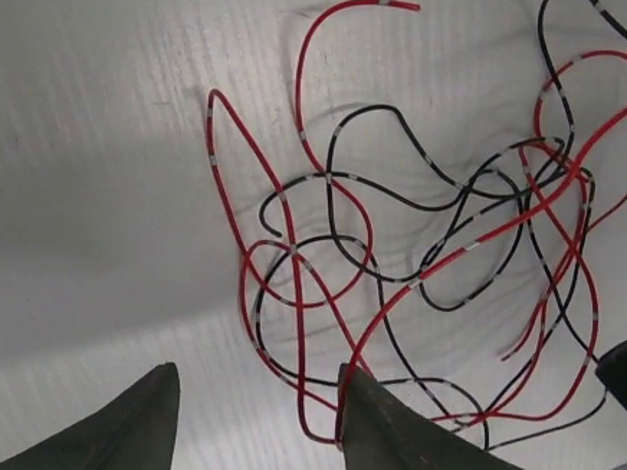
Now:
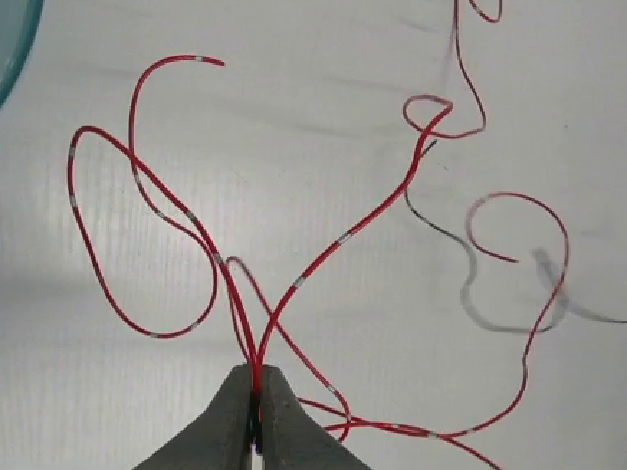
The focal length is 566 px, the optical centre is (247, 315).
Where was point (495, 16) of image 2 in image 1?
out of view
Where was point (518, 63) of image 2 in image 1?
out of view
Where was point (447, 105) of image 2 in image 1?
out of view
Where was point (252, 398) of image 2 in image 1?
on the gripper
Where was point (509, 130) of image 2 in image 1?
out of view
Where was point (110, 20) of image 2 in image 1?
out of view
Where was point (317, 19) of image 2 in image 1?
out of view
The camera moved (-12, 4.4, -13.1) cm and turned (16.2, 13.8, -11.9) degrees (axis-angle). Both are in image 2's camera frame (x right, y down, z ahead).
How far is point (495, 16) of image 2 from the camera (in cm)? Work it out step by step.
Same point in image 1: out of view, so can't triangulate
Depth by eye ≈ 29.8 cm
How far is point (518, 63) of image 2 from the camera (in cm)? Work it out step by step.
Same point in image 1: out of view, so can't triangulate
Depth by eye ≈ 31.0 cm
